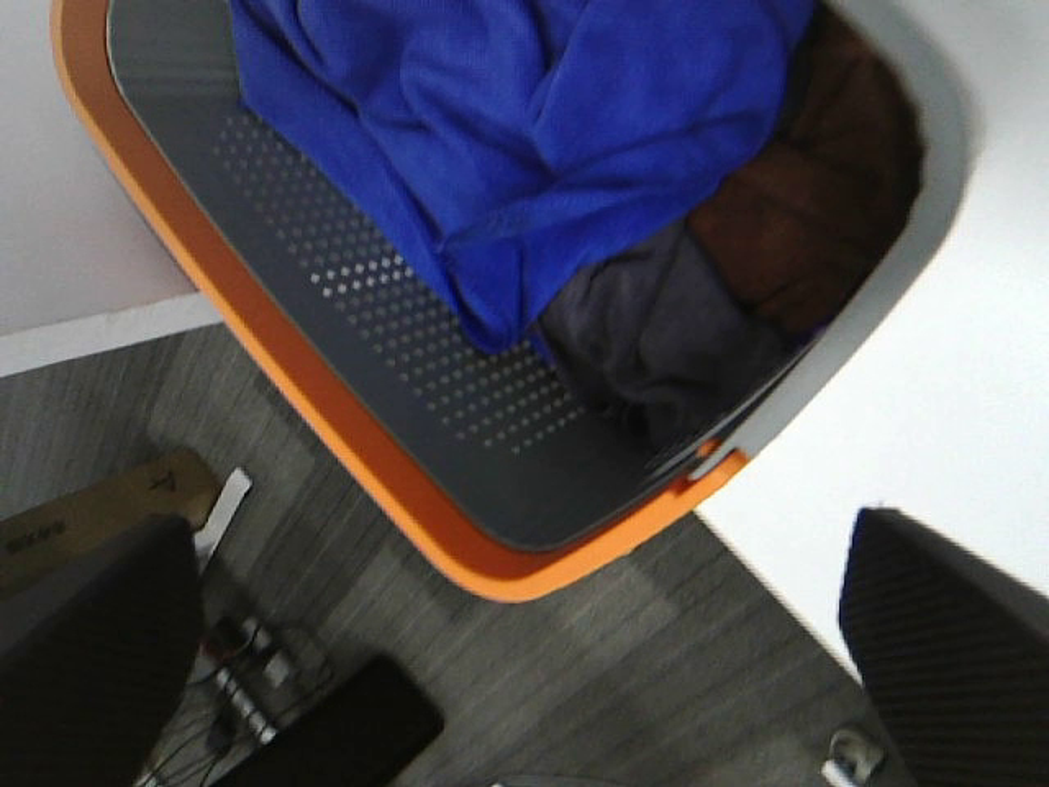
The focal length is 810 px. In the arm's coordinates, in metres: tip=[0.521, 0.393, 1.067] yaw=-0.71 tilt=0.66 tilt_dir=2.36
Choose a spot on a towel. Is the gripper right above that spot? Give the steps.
Towel: pixel (492, 131)
Spot straight below the gripper: (817, 354)
Error right in the image ≈ -0.206 m
Error up in the image ≈ 0.047 m
Image right, in the arm's axes = (cos(yaw), sin(yaw)) = (cos(-0.71), sin(-0.71)) = (0.758, -0.652)
Image up, in the arm's axes = (-sin(yaw), cos(yaw)) = (0.652, 0.758)
Move = error right × image right + error up × image up = -0.206 × (0.758, -0.652) + 0.047 × (0.652, 0.758) = (-0.126, 0.170) m
New position = tip + move = (0.521, 0.393) + (-0.126, 0.170) = (0.395, 0.563) m
Distance to move = √((-0.126)² + 0.170²) = 0.212 m
Lined up (within 0.02 m)? 0.212 ≥ 0.02, so no
